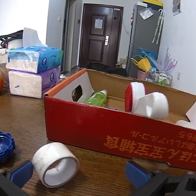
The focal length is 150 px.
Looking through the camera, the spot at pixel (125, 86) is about 0.40 m away.
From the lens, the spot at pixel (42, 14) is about 2.30 m away.
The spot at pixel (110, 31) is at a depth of 4.36 m.
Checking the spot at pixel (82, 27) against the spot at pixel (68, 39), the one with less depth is the spot at pixel (68, 39).
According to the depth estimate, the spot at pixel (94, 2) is 4.05 m from the camera.
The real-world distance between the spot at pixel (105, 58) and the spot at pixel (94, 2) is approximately 1.87 m.
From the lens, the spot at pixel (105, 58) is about 4.65 m away.
